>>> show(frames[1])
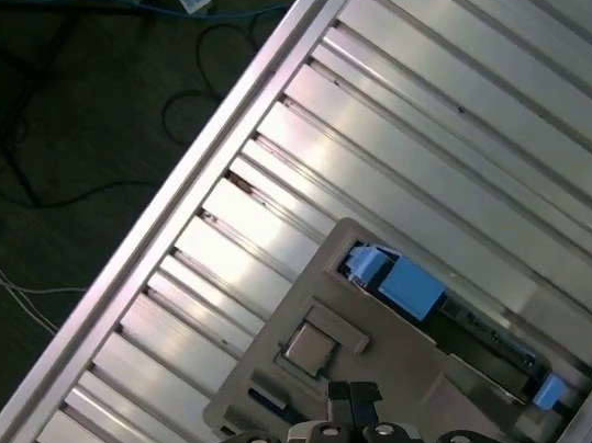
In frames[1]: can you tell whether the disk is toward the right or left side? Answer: right
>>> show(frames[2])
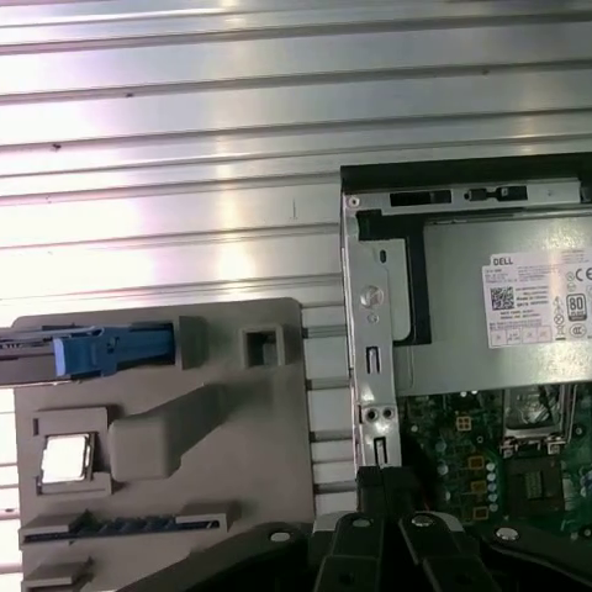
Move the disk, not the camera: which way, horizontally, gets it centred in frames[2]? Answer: right
